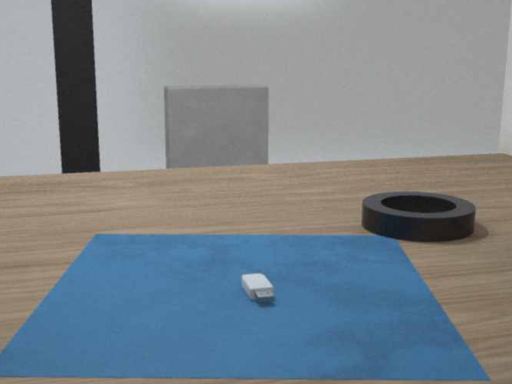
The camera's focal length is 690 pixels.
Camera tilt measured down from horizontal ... 13°
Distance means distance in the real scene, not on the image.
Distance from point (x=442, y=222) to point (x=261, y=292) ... 231 mm
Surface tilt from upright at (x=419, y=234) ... 0°
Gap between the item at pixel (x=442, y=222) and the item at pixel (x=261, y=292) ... 179 mm
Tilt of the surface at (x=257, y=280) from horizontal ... 0°
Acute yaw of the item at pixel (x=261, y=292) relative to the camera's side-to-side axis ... 75°
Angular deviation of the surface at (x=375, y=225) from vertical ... 0°
